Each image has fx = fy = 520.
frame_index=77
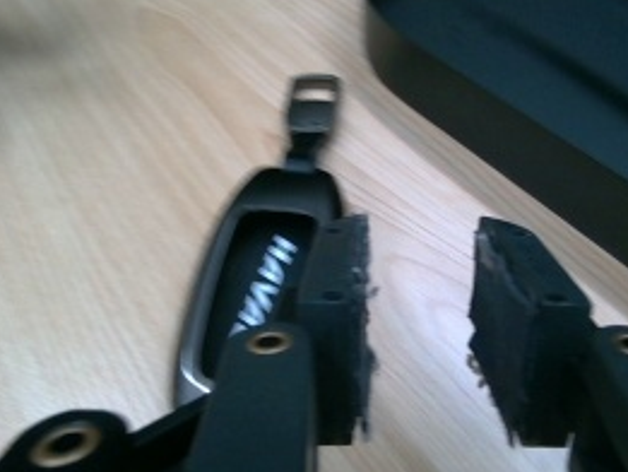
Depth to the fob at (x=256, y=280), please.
14.7cm
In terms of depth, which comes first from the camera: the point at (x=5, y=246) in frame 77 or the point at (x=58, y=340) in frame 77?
the point at (x=58, y=340) in frame 77
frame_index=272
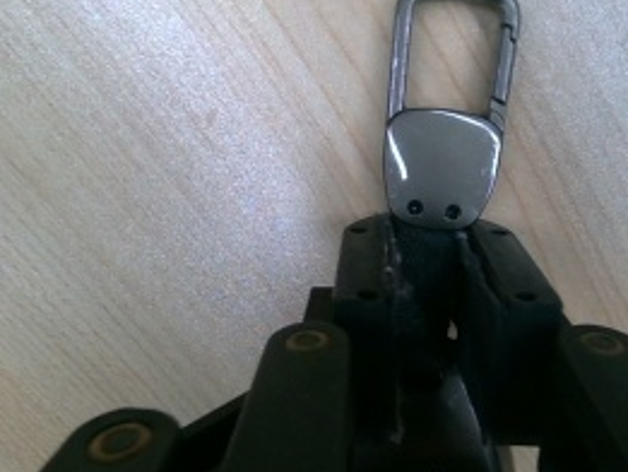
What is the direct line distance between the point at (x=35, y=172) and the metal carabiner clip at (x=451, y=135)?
8.2cm
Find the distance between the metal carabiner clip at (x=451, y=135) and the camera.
8.0cm
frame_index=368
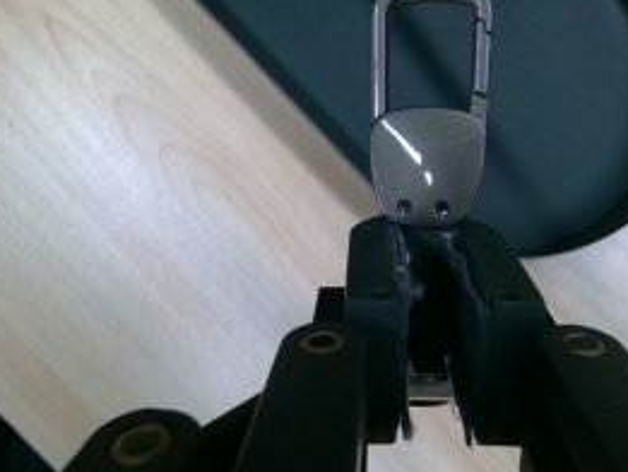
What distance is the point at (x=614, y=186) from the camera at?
22.4cm
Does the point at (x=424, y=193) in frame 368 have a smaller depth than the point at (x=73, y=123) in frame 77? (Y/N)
Y
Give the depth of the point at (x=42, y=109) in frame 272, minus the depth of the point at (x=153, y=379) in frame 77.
-4.1cm
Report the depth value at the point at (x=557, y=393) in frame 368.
6.3cm
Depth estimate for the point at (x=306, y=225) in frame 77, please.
16.0cm
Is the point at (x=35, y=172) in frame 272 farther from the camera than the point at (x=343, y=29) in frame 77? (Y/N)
N
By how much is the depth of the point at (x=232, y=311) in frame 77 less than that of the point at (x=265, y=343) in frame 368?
10.1cm
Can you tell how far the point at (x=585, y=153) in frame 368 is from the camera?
22.5cm
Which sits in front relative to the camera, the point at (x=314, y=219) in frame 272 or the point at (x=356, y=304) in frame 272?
the point at (x=356, y=304) in frame 272
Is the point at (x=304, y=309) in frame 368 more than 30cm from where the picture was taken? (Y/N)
N
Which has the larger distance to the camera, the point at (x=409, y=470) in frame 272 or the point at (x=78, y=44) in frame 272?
the point at (x=78, y=44) in frame 272
